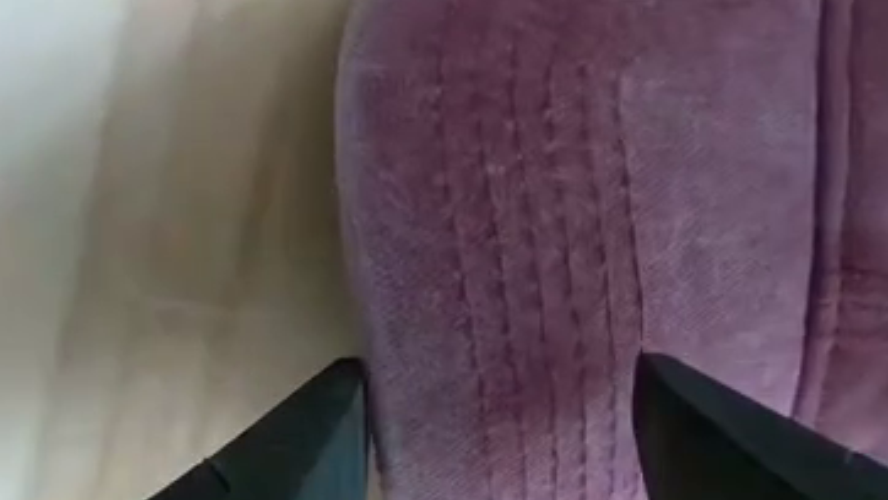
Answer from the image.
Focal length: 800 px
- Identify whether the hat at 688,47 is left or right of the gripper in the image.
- Right, as far as I can tell.
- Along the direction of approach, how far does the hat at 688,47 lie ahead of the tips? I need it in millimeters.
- 39 millimeters along the approach axis.
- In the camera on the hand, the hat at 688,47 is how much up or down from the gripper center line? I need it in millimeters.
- Estimate: 43 millimeters up.
